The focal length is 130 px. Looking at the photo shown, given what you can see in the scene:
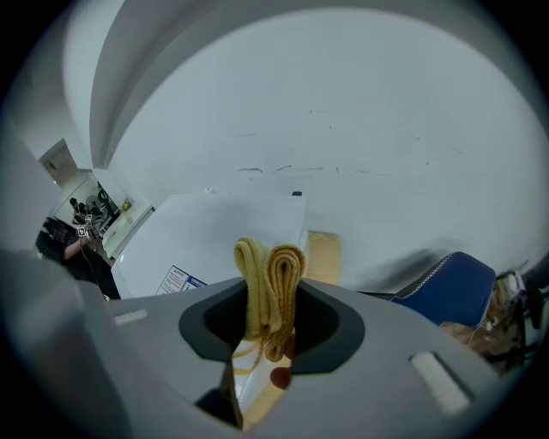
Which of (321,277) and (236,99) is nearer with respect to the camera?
(236,99)

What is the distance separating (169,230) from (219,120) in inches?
11.70

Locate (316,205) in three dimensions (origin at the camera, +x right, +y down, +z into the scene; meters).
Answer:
(0.124, -0.032, 0.379)

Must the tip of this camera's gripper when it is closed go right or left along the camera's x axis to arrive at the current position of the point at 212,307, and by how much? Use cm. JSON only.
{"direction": "left", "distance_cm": 2.6}

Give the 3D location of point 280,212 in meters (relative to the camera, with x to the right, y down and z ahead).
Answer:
(0.008, -0.006, 0.202)

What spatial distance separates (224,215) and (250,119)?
0.765 ft

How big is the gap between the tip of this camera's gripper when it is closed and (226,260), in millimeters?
75

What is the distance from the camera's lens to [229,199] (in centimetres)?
25.8

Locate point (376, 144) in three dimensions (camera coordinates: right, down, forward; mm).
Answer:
(214, -152, 212)

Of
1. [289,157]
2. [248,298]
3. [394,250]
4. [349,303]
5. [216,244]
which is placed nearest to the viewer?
[349,303]

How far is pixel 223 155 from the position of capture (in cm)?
35.6

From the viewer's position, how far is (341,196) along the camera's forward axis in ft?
1.082

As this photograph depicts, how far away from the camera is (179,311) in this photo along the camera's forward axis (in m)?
0.046

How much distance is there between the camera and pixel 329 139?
0.243m

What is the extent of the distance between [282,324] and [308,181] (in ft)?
1.043

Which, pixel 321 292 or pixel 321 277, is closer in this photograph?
pixel 321 292

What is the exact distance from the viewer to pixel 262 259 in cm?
8.8

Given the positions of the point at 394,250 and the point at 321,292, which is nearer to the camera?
the point at 321,292

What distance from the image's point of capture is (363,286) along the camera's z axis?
2.243 ft

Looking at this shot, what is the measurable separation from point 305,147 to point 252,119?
0.466ft

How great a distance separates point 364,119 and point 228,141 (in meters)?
0.331

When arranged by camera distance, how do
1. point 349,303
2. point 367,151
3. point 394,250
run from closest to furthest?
point 349,303 → point 367,151 → point 394,250

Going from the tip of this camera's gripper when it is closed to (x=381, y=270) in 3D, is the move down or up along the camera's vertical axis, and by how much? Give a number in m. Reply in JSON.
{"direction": "down", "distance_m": 0.222}

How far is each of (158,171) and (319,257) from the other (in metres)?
0.853

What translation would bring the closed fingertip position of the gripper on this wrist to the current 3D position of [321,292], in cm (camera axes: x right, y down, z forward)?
(3.7, -0.4, -3.3)

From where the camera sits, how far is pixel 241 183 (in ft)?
1.349

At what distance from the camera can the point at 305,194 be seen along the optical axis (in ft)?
1.194
